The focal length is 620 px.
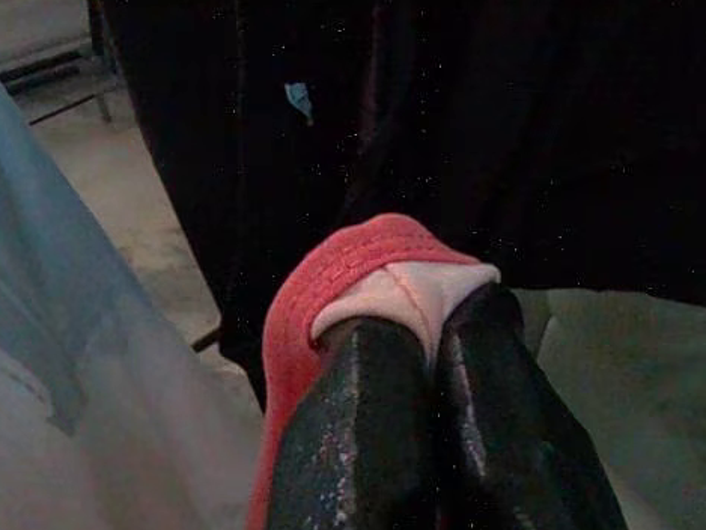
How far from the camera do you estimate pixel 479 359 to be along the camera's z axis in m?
0.071

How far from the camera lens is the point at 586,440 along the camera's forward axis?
2.61 inches

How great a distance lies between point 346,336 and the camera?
0.251ft

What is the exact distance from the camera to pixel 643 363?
507mm

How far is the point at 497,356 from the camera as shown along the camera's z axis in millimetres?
71

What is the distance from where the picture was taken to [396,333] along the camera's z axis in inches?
3.02

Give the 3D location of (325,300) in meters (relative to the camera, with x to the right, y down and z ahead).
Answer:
(-0.004, 0.005, 0.084)

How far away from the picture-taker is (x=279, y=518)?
0.060 meters

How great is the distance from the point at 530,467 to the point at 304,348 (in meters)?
0.036

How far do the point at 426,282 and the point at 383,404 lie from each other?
0.88 inches

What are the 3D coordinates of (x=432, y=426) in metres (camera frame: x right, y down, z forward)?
(0.009, 0.019, 0.070)

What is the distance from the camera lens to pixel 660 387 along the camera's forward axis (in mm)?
505

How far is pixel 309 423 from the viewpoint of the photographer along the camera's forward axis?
0.067 metres

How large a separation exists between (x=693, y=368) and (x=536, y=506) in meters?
0.490

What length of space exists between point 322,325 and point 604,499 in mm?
40

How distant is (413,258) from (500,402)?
0.089 ft

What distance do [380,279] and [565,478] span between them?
0.035 meters

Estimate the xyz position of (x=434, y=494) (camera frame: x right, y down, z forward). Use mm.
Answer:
(9, 24, 64)
